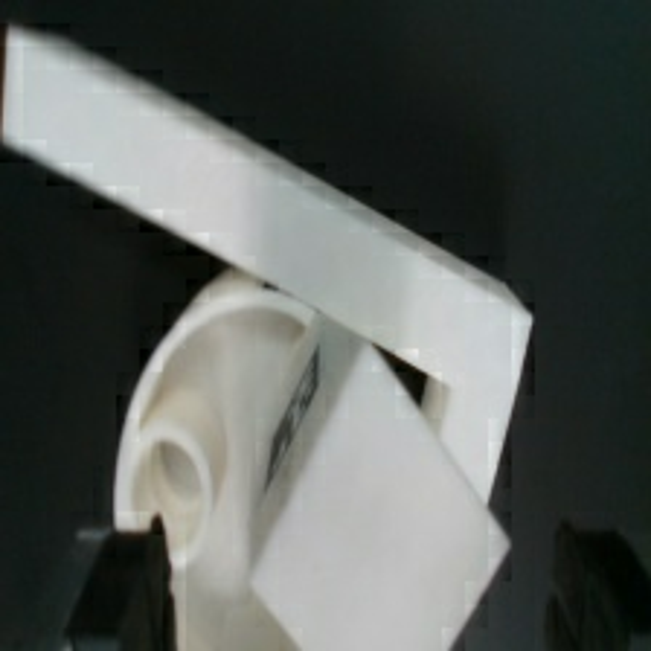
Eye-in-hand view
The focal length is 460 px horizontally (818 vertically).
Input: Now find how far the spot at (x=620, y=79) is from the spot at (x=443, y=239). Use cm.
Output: 7
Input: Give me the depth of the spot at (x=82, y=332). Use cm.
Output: 18
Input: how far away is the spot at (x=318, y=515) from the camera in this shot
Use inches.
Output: 3
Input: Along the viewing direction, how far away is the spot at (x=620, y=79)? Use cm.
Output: 16
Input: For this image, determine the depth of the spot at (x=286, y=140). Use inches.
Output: 7
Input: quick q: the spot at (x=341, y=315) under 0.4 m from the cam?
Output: Yes
